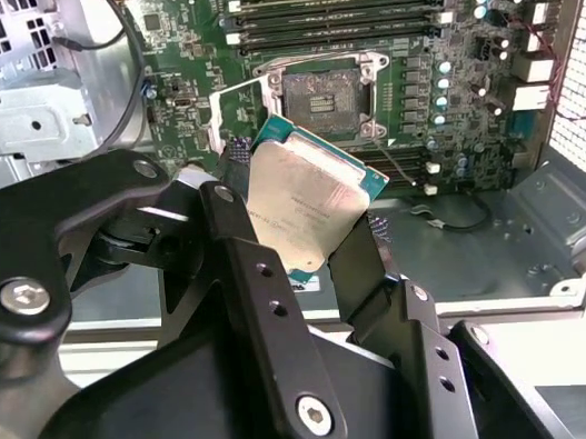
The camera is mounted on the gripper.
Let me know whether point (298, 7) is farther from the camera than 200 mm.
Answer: yes
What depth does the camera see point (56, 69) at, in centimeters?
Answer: Approximately 32.5 cm.
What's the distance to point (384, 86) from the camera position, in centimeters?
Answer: It's about 34.9 cm away.
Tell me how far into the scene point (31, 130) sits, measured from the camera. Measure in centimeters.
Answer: Looks like 27.8 cm.
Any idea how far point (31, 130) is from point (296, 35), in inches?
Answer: It comes to 7.7 in.
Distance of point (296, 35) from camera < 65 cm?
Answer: yes
